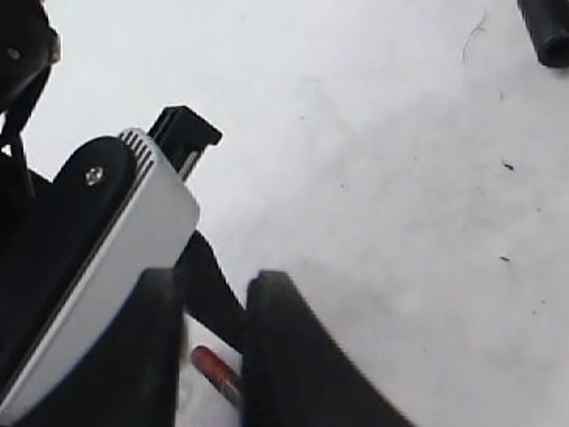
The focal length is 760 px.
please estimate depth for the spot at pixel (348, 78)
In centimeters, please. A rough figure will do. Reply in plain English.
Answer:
Looking through the camera, the spot at pixel (348, 78) is about 37 cm away.
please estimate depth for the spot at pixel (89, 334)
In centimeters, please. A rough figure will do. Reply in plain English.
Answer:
Looking through the camera, the spot at pixel (89, 334) is about 17 cm away.
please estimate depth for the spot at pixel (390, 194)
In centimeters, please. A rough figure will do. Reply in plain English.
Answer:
Looking through the camera, the spot at pixel (390, 194) is about 32 cm away.
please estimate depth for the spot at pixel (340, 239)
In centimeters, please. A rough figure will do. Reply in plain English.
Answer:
Looking through the camera, the spot at pixel (340, 239) is about 32 cm away.
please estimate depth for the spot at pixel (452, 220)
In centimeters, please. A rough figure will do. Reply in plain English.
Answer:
Looking through the camera, the spot at pixel (452, 220) is about 29 cm away.
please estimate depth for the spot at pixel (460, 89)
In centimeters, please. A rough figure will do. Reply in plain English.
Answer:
Looking through the camera, the spot at pixel (460, 89) is about 32 cm away.
